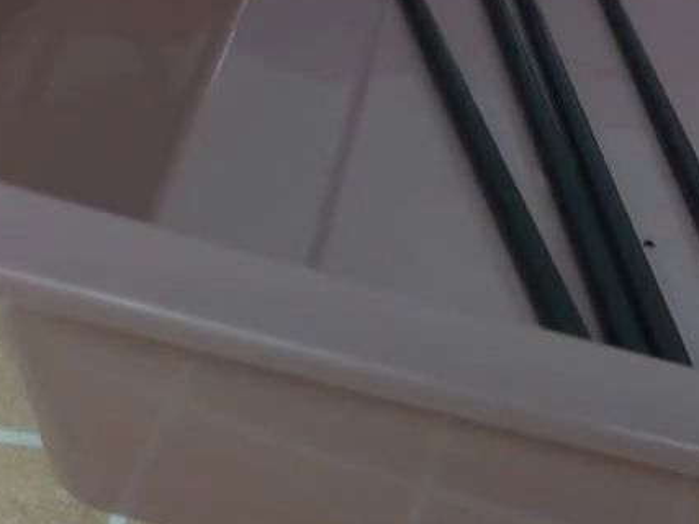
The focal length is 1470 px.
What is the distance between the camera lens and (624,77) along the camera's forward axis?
1.249 feet

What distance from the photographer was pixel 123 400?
0.216 m

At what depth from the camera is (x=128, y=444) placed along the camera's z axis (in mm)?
230

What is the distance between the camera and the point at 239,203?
319 mm

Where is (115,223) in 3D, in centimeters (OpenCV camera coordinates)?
(-2.8, -0.5, 18.3)

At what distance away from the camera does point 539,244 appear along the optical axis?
323 millimetres

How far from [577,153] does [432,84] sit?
0.130ft

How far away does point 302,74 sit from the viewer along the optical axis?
13.99 inches

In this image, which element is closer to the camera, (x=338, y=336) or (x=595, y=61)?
(x=338, y=336)

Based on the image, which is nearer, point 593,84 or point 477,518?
point 477,518

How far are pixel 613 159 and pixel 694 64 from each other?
2.13 inches

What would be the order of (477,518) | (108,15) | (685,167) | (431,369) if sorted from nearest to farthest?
(431,369) < (477,518) < (108,15) < (685,167)

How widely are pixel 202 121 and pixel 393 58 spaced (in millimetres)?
57

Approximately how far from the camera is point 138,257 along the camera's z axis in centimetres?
18.0

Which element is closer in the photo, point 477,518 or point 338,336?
point 338,336

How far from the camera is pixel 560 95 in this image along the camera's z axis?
0.364 metres

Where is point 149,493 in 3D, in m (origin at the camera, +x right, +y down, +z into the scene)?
(-0.033, 0.038, 0.247)

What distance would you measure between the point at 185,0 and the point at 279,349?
0.162m

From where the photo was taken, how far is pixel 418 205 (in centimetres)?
33.0

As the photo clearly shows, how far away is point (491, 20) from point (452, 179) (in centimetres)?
6.4

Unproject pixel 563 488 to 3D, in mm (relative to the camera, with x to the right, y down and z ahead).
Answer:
(31, 33, 211)

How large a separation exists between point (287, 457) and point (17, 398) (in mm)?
73

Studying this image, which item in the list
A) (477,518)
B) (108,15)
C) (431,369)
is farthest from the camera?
(108,15)
